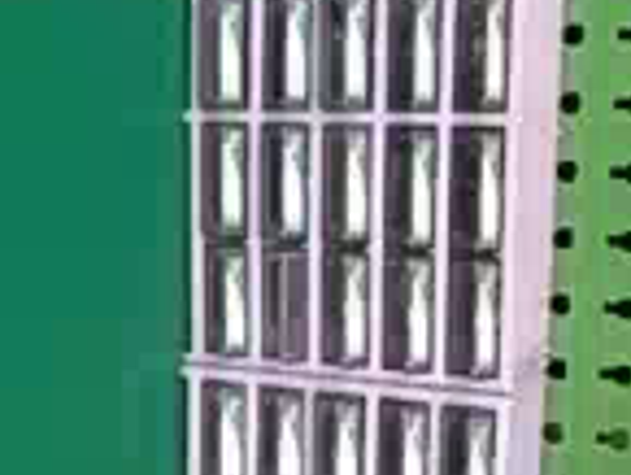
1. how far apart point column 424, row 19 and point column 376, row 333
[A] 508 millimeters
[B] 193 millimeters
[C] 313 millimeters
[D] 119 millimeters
B
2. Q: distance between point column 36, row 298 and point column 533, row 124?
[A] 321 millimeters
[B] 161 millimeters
A
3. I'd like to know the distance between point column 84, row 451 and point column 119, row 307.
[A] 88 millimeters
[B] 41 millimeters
A
